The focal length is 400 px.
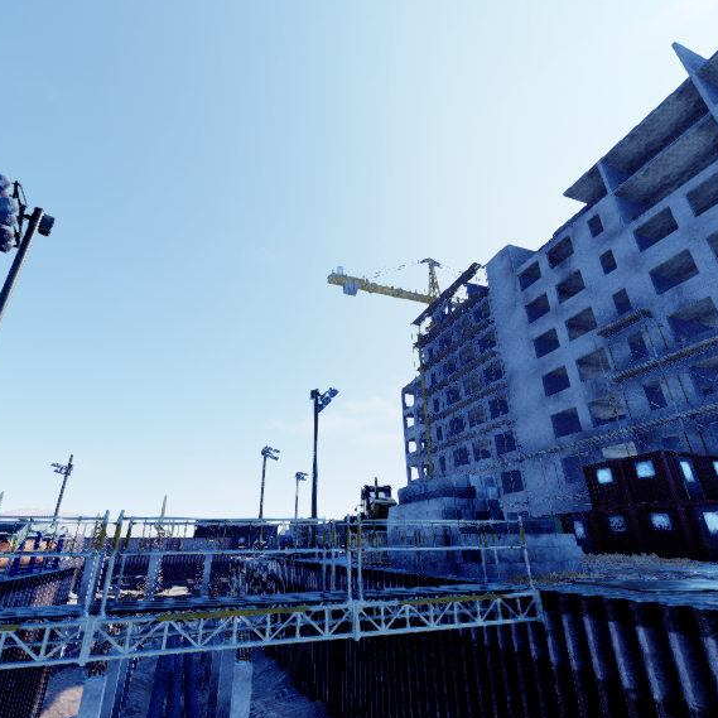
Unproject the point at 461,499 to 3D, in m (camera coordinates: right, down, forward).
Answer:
(3.39, 4.69, 13.61)

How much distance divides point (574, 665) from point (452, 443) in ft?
146

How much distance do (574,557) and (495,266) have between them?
41503 mm

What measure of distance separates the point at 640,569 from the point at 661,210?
28730 mm

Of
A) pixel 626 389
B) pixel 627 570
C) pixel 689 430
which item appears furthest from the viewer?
pixel 626 389

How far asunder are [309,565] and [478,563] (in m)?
14.6

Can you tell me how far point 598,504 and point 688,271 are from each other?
21267 mm

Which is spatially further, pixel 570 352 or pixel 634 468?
pixel 570 352

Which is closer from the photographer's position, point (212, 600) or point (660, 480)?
point (212, 600)

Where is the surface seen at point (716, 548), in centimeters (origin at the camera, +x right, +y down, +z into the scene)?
(1624, 864, 1898)

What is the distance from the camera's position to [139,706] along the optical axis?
939 inches

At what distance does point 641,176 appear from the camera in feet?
112

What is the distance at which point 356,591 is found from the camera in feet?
26.4

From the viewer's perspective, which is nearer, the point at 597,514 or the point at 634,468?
the point at 634,468

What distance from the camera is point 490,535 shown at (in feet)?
37.7

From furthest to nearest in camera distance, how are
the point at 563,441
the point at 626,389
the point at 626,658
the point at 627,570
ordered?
1. the point at 563,441
2. the point at 626,389
3. the point at 627,570
4. the point at 626,658

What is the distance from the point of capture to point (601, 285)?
3548 centimetres

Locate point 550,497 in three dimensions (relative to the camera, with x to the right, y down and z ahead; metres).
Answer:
(17.35, 12.63, 37.28)

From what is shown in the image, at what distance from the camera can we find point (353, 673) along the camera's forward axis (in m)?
16.0

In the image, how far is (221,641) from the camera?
2130 cm

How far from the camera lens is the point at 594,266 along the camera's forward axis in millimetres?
36322

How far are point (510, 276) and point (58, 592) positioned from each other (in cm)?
4631

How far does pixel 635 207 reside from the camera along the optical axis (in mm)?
36409
